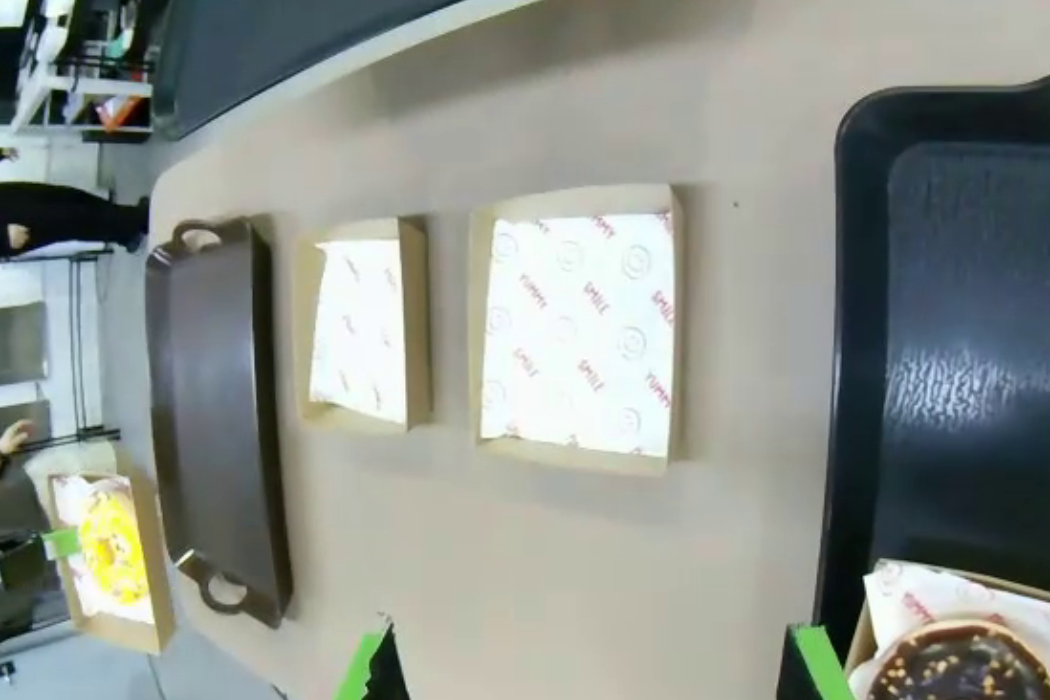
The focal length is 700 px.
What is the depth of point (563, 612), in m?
0.433
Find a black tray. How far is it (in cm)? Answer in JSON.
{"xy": [1010, 417], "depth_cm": 26.3}
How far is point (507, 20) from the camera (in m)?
0.385
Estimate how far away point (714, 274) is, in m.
0.340
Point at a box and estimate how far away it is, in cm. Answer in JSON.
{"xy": [572, 266], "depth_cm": 38.5}
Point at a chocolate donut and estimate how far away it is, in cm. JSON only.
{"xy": [972, 687], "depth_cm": 25.9}
